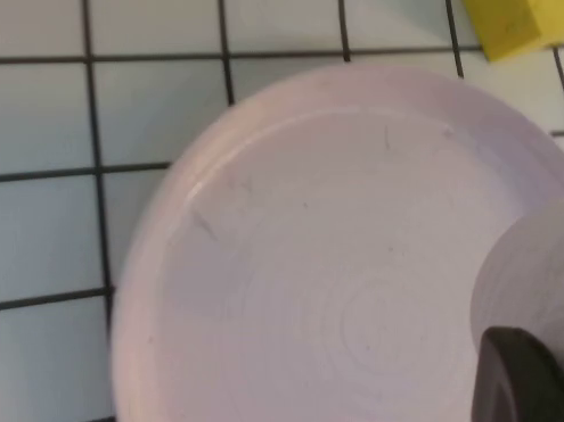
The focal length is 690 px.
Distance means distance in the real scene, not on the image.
the spot at pixel x=472, y=61 / the spot at pixel x=271, y=61 distance: 3.8 inches
the spot at pixel x=472, y=61 distance from viewpoint: 12.7 inches
real distance the spot at pixel x=62, y=157 to the spot at pixel x=87, y=14: 2.4 inches
distance the spot at pixel x=25, y=346 to the spot at pixel x=414, y=225: 6.2 inches
camera-to-spot at pixel x=414, y=225 distance: 11.4 inches
the spot at pixel x=271, y=61 depth value: 11.6 inches
